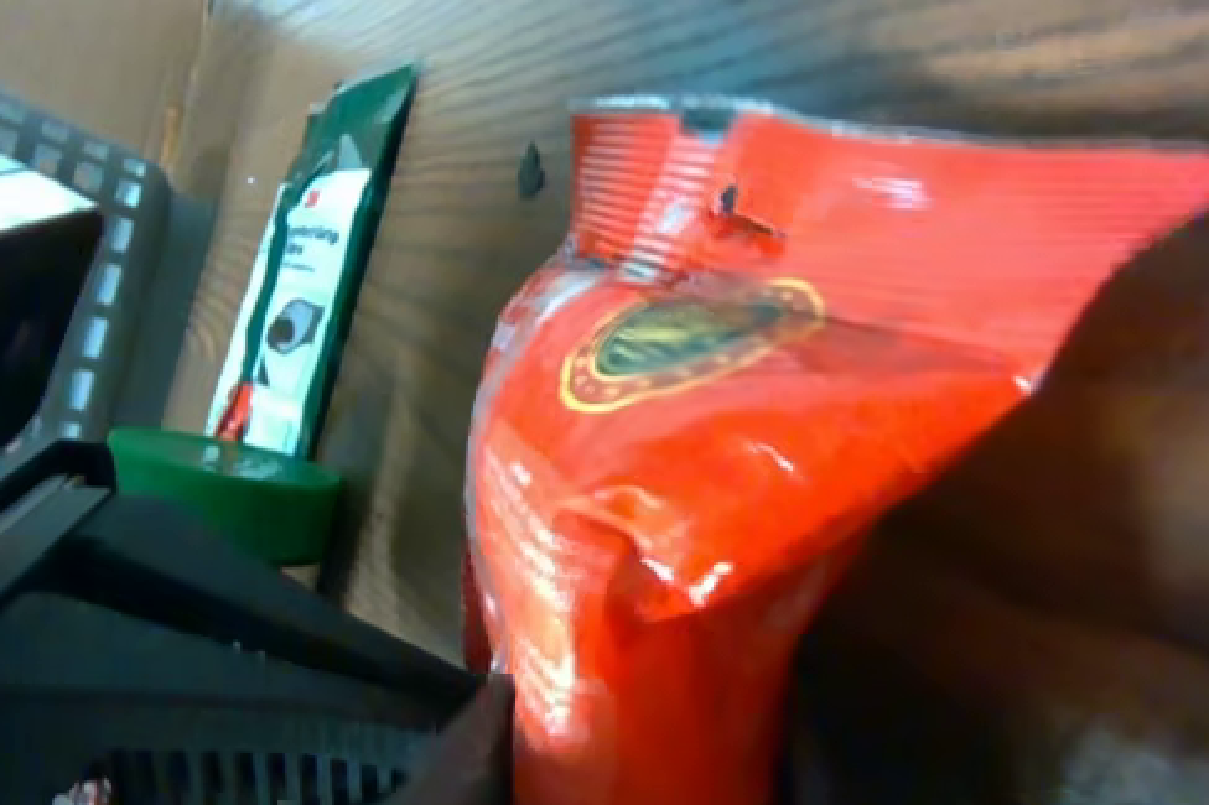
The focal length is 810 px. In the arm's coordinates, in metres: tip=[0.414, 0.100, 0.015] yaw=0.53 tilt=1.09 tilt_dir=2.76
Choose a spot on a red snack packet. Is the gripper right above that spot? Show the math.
Red snack packet: at (813, 293)
Where the gripper would land: (769, 738)
Error right in the picture ~ 0.029 m
Error up in the picture ~ 0.048 m
Picture right, in the arm's axes = (cos(yaw), sin(yaw)) = (cos(0.53), sin(0.53)) = (0.863, 0.506)
Picture up, in the arm's axes = (-sin(yaw), cos(yaw)) = (-0.506, 0.863)
Move = error right * picture right + error up * picture up = 0.029 * (0.863, 0.506) + 0.048 * (-0.506, 0.863) = (0.001, 0.056) m
Target = tip + move = (0.414, 0.100) + (0.001, 0.056) = (0.415, 0.156) m
Distance to move = sqrt(0.001**2 + 0.056**2) = 0.056 m
Lined up (within 0.02 m)? 0.056 >= 0.02, so no
